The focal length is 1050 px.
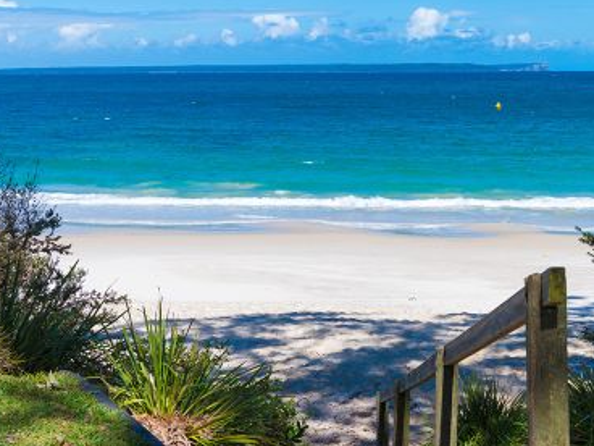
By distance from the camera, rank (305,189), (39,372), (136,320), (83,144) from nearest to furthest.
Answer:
(39,372) → (136,320) → (305,189) → (83,144)

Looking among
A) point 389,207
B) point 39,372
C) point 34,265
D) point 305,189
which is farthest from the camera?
point 305,189

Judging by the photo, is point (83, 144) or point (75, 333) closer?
point (75, 333)

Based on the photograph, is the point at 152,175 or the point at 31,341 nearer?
the point at 31,341

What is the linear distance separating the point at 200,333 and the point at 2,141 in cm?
5246

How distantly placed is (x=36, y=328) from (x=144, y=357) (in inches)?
37.3

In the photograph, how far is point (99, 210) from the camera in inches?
1268

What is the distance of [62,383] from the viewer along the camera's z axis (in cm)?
649

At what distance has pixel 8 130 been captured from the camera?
6911 centimetres

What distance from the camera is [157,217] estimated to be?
30.8 metres

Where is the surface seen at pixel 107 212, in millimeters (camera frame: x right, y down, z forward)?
(-5675, -316, 31760)

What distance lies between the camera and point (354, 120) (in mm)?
77310

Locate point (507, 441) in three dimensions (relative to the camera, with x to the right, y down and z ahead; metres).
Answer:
(1.41, 1.47, 7.03)

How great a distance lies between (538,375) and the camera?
3.56 metres

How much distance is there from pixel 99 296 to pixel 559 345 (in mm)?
6688

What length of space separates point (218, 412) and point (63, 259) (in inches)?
575

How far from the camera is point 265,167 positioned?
47.0 meters

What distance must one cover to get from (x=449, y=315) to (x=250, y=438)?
25.9 feet

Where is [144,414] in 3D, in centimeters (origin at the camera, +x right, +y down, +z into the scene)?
(-90, 113, 625)

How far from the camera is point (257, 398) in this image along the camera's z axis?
6.78 m

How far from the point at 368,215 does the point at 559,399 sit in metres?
27.2

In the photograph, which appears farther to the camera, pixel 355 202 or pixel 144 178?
pixel 144 178

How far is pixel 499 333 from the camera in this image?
3.94 m
